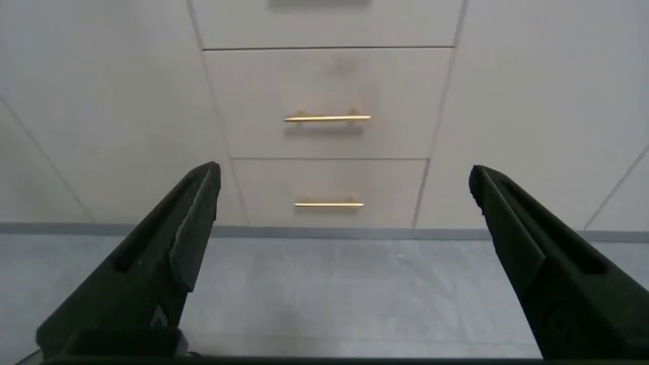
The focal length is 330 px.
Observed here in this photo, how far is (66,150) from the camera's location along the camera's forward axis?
2.223 ft

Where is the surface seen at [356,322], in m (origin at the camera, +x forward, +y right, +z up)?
(0.741, 0.073, -0.317)

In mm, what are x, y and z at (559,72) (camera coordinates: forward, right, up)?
(533, 379, 174)

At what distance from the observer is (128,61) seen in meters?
0.538

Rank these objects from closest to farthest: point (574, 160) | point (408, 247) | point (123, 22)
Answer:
1. point (123, 22)
2. point (574, 160)
3. point (408, 247)

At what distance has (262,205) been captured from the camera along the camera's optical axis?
771 millimetres

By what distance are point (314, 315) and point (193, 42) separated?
1.979 feet

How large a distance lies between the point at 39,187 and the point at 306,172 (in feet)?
2.038

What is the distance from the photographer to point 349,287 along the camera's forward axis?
31.44 inches

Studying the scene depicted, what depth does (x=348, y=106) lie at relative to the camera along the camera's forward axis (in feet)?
1.912

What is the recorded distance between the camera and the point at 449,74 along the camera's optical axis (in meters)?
0.537

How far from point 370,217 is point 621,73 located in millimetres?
519

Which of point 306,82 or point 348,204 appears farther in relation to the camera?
point 348,204

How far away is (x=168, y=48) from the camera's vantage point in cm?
52.0

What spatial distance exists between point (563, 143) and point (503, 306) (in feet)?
1.244

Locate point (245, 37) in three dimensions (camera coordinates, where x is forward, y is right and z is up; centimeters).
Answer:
(50.5, -11.8, 21.8)

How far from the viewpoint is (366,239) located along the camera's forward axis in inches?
34.84

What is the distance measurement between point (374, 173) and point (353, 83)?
0.692 ft

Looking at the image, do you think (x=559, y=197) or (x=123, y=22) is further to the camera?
(x=559, y=197)

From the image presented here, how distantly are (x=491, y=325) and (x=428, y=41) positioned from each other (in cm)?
60.9

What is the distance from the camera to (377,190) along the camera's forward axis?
28.50 inches

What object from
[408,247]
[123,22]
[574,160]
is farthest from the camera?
[408,247]

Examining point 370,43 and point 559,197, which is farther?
point 559,197
